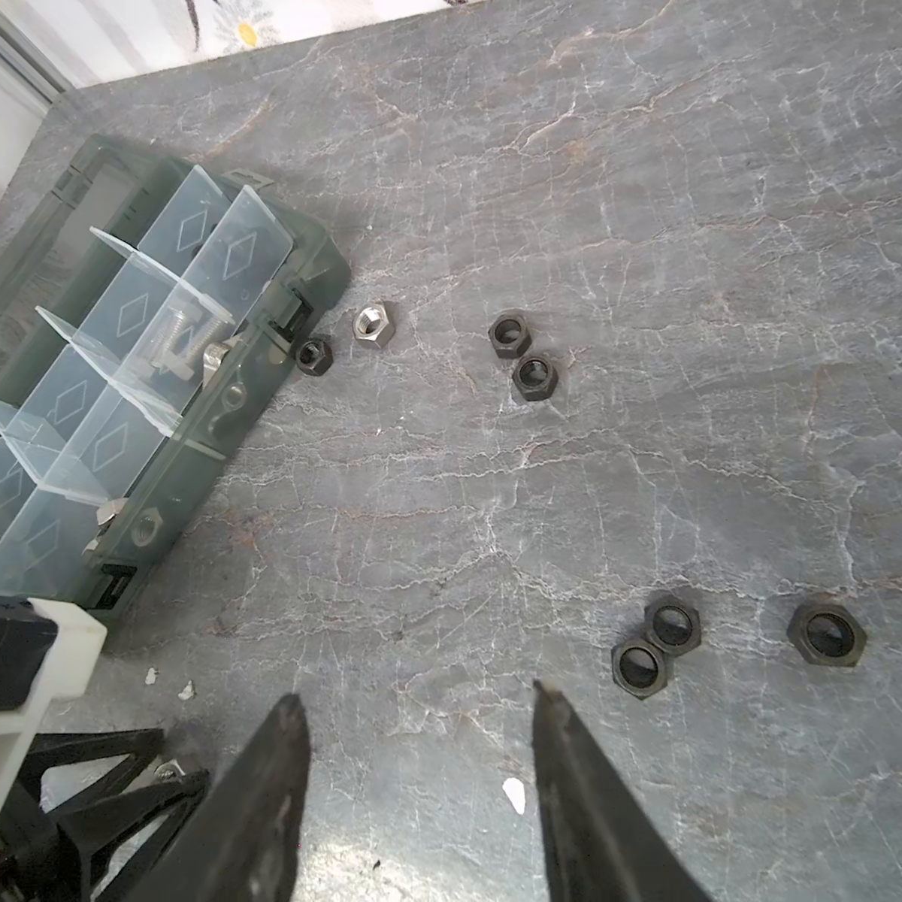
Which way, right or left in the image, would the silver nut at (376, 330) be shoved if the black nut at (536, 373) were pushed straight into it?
left

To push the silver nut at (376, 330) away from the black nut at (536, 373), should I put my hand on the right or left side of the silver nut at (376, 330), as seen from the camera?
right

